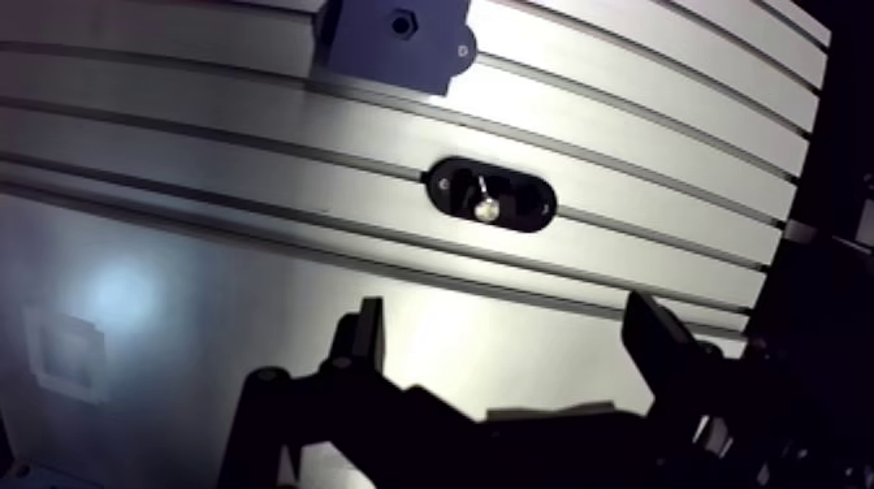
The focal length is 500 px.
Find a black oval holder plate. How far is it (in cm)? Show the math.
Position in the image: (520, 190)
Edge pixels: (423, 178), (555, 211)
Size in pixels = sqrt((555 - 423)^2 + (211 - 178)^2) = 136 px
True size: about 10.7 cm
Distance = focal length * true size / size in pixels = 500 * 10.7 / 136 = 39.3 cm
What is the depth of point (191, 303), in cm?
38.1
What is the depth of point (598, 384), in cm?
44.0
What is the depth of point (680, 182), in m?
0.40
